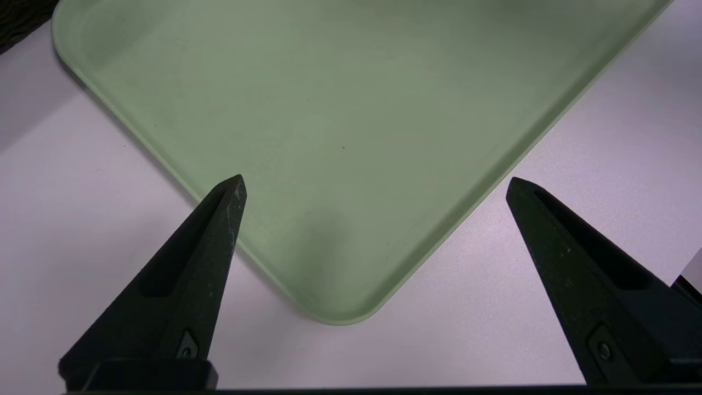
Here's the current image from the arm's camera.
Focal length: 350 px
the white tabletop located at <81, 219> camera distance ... 21 centimeters
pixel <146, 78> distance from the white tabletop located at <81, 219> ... 10 centimeters
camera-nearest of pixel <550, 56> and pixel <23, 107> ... Pixel <23, 107>
